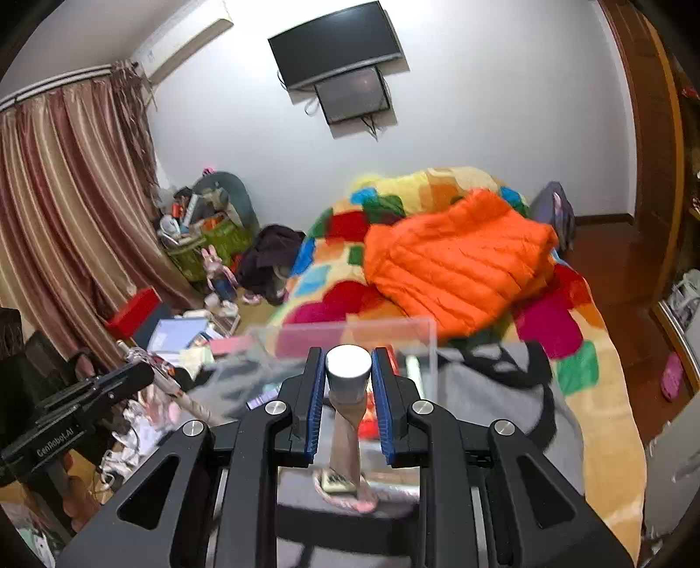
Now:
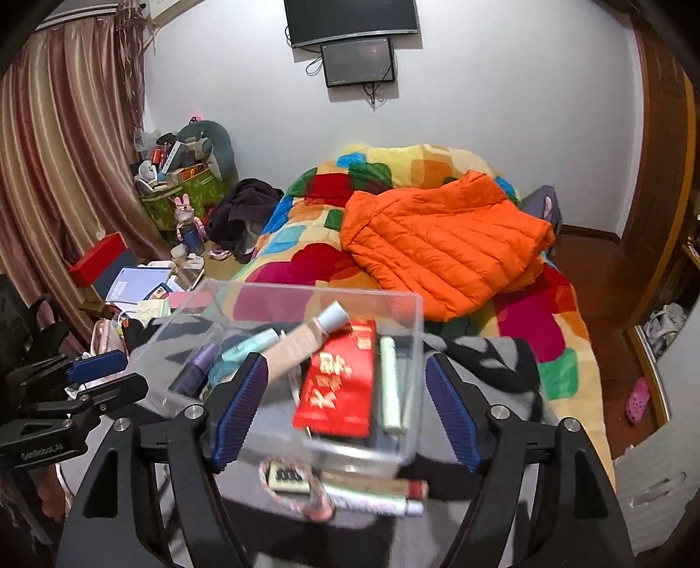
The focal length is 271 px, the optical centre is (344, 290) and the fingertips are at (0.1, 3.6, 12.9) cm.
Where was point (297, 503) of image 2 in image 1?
[346, 500]
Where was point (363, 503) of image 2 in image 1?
[401, 494]
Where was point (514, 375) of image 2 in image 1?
[525, 375]
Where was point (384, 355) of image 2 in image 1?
[411, 374]
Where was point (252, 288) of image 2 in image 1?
[289, 329]
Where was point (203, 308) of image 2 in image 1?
[245, 351]
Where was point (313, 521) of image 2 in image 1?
[360, 513]
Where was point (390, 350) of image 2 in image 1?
[415, 369]
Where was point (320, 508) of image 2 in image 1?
[366, 501]
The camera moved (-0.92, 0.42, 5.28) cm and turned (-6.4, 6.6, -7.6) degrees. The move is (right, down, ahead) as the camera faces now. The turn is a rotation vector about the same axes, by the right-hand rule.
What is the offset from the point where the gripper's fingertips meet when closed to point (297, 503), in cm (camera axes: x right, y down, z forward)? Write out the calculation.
Same point in image 1: (346, 500)
Lens distortion: large, but it has little effect on this depth
Without the rotation = (346, 500) rotated by (6.4, -6.6, 7.6) degrees = (292, 454)
Shift in y = 454 - 503 = -49 px
Pixels from centre = 454 - 290 = 164 px
Depth = (focal length · move down - pixels from centre · move ahead) / shift = (271 · 0.42 - 164 · 5.28) / (-49) = (113.82 - 865.92) / (-49) = -752.1 / (-49) = 15.3 cm
Right of the camera ≈ -3.5 cm
Down from the camera ≈ 16.0 cm
From the fingertips = (right, down, depth) - fingertips = (-3.5, 16.0, 15.3) - (0.1, 3.6, 12.9) = (-3.6, 12.4, 2.4) cm
Would closing now pinch that exact spot? no
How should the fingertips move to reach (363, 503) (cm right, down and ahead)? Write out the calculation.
Same point in image 1: (401, 494)
Lens distortion: large, but it has little effect on this depth
Without the rotation = (401, 494) rotated by (6.4, -6.6, 7.6) degrees = (343, 451)
Shift in y = 451 - 503 = -52 px
Pixels from centre = 451 - 290 = 161 px
Depth = (focal length · move down - pixels from centre · move ahead) / shift = (271 · 0.42 - 161 · 5.28) / (-52) = (113.82 - 850.08) / (-52) = -736.26 / (-52) = 14.2 cm
Right of the camera ≈ 1.3 cm
Down from the camera ≈ 14.6 cm
From the fingertips = (right, down, depth) - fingertips = (1.3, 14.6, 14.2) - (0.1, 3.6, 12.9) = (1.2, 11.0, 1.3) cm
Would closing now pinch that exact spot? no
